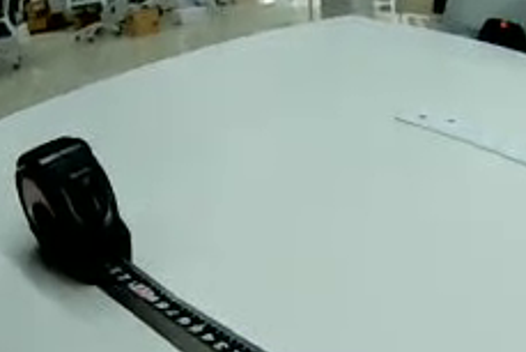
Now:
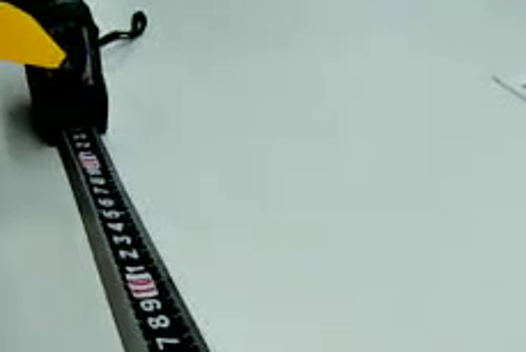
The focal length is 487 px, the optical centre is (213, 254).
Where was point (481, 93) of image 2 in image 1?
[392, 135]
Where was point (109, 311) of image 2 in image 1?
out of view
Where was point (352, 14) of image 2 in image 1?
[256, 94]
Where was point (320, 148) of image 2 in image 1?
[308, 225]
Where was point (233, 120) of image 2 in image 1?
[229, 222]
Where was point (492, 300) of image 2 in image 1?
[480, 292]
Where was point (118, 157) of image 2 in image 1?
[157, 280]
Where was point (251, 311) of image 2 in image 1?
out of view
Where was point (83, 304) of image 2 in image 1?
out of view
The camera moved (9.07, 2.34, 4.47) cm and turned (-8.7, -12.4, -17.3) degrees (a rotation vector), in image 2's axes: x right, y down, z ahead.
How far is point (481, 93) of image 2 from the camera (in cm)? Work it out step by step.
Match in image 1: (392, 135)
Lens distortion: too large to triangulate
Estimated depth ≈ 35.4 cm
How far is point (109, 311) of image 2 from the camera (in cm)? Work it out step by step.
Match in image 1: out of view, so can't triangulate
Estimated depth ≈ 19.4 cm
